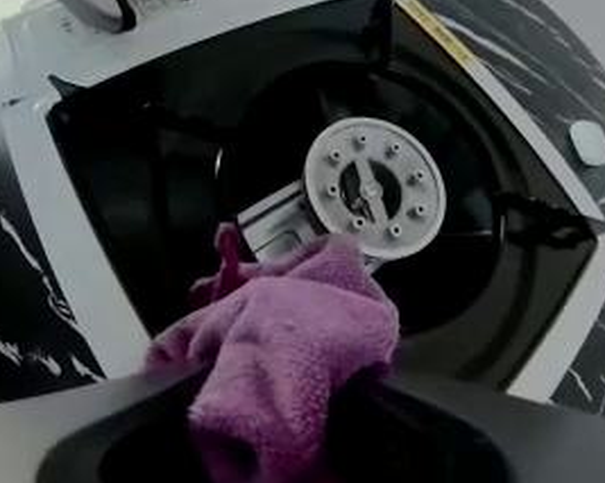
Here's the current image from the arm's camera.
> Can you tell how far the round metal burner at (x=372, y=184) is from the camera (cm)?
15.5 centimetres
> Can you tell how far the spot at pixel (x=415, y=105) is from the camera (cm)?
16.4 centimetres
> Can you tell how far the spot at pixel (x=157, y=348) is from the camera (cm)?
12.1 centimetres
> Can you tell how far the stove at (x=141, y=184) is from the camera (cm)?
12.4 centimetres
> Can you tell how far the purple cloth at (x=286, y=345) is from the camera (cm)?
8.5 centimetres
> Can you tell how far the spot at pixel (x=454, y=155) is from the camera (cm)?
16.2 centimetres
